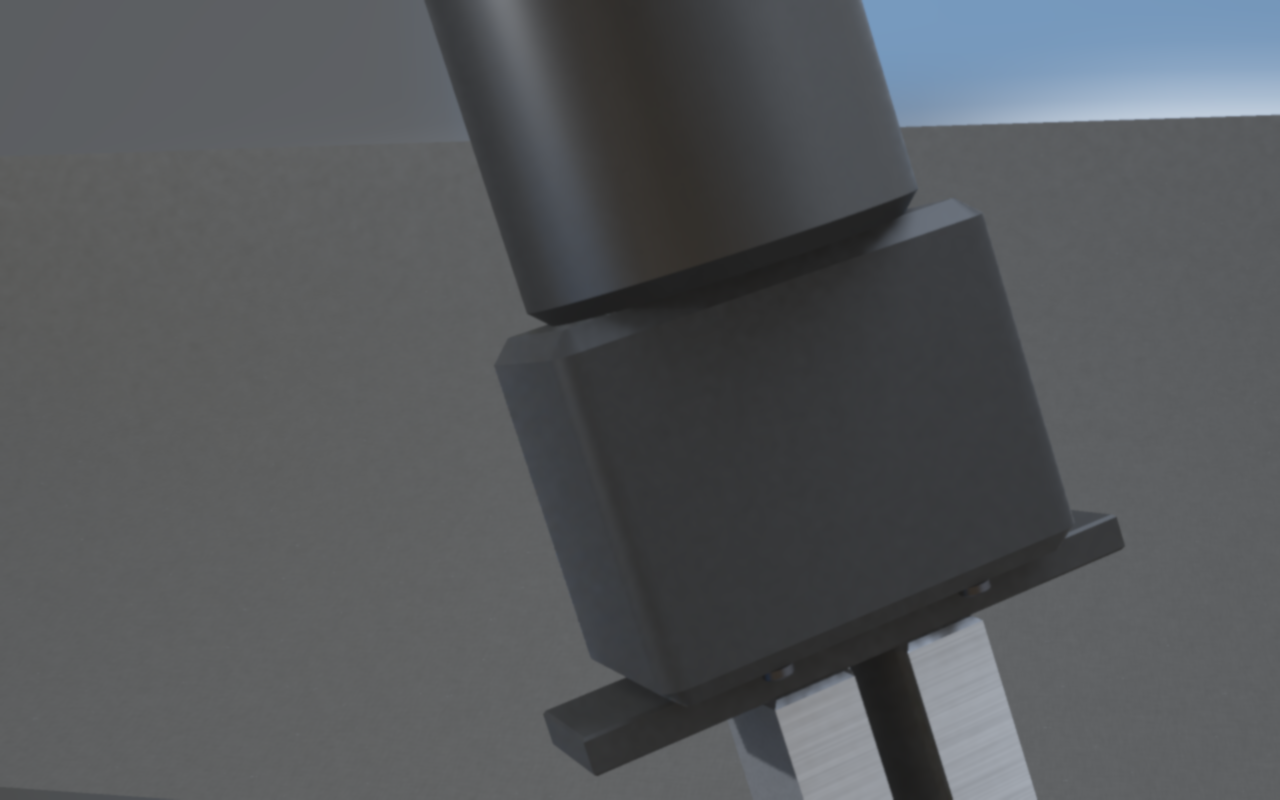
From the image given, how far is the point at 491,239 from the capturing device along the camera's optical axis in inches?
153.71

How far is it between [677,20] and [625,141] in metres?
0.02

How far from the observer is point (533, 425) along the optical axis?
9.55 inches

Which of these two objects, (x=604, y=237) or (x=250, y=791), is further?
(x=250, y=791)

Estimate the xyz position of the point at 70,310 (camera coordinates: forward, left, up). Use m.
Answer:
(3.705, 1.302, 0.205)

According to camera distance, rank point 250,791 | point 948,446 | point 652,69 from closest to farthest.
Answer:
point 652,69 < point 948,446 < point 250,791

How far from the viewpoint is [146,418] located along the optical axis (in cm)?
307.7

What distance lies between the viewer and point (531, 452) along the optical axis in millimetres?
250

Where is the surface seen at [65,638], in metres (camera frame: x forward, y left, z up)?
(2.347, 0.832, -0.345)

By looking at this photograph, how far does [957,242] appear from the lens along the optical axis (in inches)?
9.39

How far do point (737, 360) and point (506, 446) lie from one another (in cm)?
259.8

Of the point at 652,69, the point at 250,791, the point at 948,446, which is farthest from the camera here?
the point at 250,791

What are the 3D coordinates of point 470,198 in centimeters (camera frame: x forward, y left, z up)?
(424.5, 44.4, 52.8)

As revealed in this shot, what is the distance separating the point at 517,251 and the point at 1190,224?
354.2 centimetres

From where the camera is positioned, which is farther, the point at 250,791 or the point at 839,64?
the point at 250,791

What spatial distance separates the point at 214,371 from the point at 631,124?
3.17 metres

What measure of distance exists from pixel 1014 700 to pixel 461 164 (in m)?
2.93

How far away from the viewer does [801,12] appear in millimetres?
220

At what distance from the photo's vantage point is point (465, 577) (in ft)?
7.89

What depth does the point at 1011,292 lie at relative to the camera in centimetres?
326.6

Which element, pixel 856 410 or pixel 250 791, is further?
pixel 250 791

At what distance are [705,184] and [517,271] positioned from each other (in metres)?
0.04

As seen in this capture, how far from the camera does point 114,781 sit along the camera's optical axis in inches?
79.29
